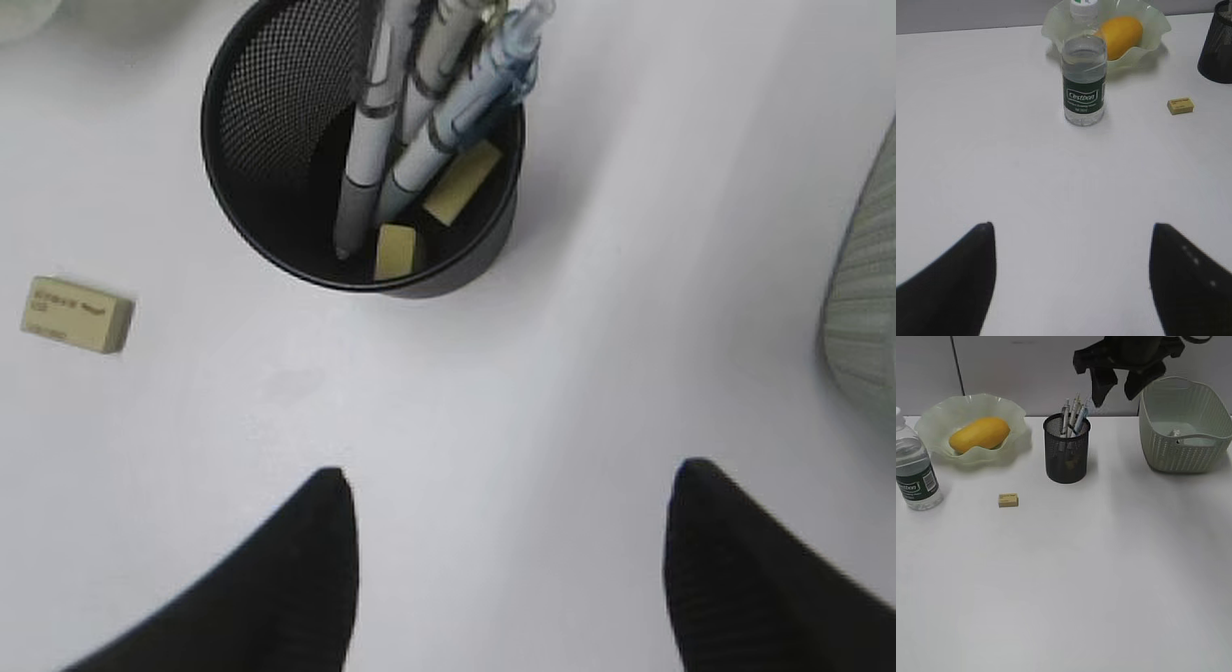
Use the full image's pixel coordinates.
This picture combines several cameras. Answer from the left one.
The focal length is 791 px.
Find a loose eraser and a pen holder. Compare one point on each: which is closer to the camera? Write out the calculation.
Loose eraser: pixel (74, 316), depth ~ 29.4 cm
Pen holder: pixel (364, 146), depth ~ 23.4 cm
Comparison: 23.4 < 29.4
Closer: pen holder
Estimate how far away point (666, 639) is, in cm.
30.6
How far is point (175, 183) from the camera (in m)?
0.300
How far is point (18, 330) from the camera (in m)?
0.304
